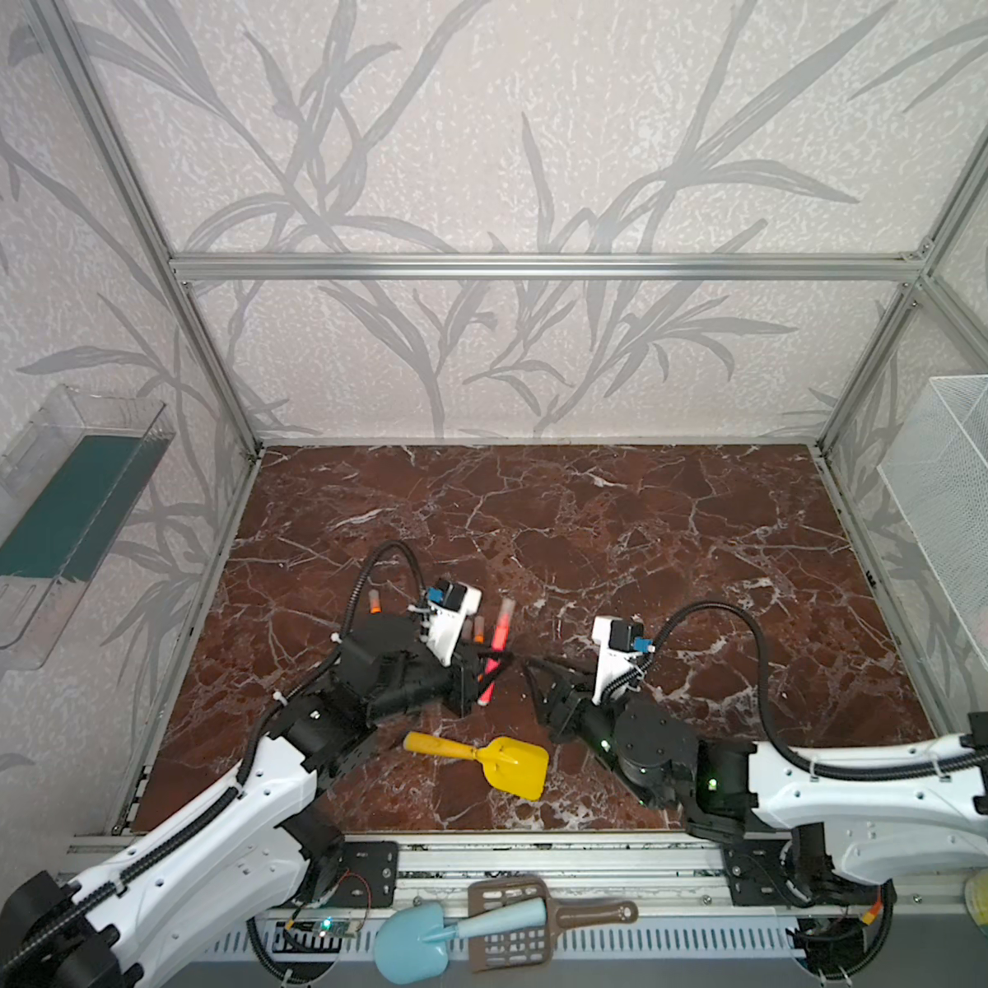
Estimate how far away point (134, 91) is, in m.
0.79
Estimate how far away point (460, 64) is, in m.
0.78
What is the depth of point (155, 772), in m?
0.84
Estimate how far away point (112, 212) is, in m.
0.85
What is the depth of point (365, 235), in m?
0.94
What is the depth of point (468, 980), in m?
0.69
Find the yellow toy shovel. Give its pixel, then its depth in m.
(514, 766), 0.824 m
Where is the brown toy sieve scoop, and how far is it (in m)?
(534, 946), 0.711 m
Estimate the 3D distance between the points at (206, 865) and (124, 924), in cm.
6.5
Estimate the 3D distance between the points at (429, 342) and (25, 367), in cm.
58.8
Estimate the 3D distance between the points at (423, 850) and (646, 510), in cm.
66.5
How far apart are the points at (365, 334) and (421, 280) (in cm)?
15.1
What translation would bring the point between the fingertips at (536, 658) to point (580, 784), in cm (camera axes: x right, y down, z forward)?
6.4, 19.7, 9.6
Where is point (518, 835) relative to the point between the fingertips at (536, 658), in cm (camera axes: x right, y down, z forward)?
-2.1, 24.6, 5.9
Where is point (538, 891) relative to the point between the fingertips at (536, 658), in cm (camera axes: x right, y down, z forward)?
0.3, 27.8, -0.4
